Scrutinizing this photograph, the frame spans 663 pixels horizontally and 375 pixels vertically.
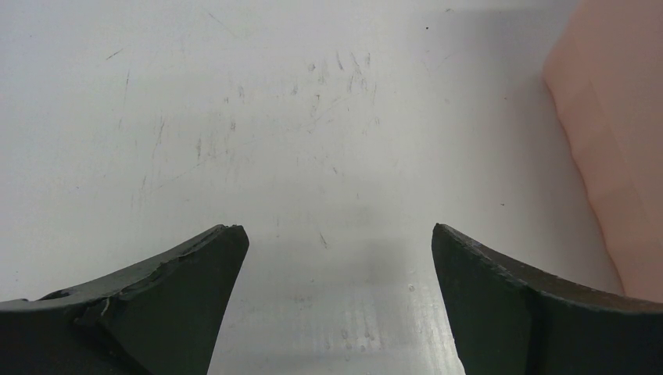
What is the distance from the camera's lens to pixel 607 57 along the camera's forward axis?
175 millimetres

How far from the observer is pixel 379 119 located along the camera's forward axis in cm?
21.9

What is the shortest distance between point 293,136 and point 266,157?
0.022 m

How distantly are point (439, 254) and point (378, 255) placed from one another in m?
0.055

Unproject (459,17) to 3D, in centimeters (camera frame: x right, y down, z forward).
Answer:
(9.1, -12.8, 24.9)

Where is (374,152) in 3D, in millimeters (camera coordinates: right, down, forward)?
(24, -23, 211)

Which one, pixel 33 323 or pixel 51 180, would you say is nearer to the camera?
pixel 33 323

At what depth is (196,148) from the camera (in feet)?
0.688

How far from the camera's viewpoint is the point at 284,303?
0.181 m

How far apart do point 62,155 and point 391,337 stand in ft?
0.729

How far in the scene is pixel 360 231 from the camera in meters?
0.195

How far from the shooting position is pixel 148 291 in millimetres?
80

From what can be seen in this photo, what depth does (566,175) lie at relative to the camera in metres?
0.209

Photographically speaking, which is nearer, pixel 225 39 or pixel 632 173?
pixel 632 173

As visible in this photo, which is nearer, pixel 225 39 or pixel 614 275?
pixel 614 275

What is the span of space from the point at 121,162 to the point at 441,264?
0.632ft

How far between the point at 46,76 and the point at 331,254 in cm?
22.6

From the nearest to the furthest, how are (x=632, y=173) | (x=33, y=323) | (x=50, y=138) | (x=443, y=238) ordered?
1. (x=33, y=323)
2. (x=443, y=238)
3. (x=632, y=173)
4. (x=50, y=138)

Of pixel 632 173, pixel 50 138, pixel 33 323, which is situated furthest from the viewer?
pixel 50 138

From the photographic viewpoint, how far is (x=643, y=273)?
170mm

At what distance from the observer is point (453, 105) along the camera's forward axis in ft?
0.733

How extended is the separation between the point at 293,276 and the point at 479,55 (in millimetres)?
196

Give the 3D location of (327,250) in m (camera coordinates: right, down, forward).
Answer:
(-0.005, 0.034, 0.191)
